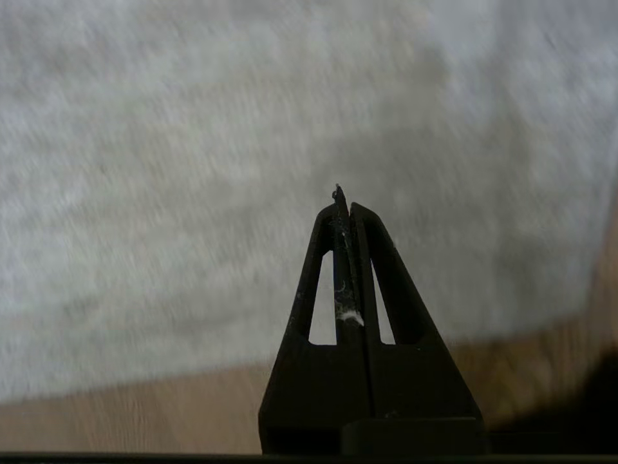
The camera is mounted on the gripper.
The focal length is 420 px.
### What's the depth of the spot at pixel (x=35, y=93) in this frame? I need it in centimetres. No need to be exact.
29

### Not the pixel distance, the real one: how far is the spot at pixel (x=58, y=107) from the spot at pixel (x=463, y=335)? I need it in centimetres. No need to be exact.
41

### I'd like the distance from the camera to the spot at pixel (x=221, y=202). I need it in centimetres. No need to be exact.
34

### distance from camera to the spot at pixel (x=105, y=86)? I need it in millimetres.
290

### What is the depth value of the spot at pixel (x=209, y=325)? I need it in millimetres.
399

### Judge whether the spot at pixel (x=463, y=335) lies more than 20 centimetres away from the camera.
Yes.

